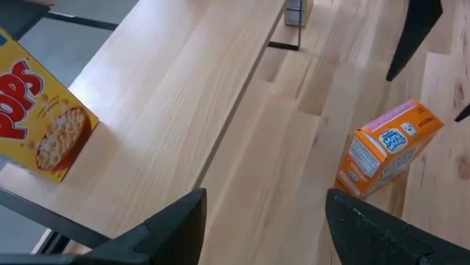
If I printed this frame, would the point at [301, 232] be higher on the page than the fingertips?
no

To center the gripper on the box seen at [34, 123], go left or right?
left

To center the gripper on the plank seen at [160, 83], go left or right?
left

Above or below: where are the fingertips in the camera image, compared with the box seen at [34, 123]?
below

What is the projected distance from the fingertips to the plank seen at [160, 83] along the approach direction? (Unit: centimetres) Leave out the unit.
20.2

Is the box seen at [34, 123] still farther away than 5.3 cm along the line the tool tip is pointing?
yes

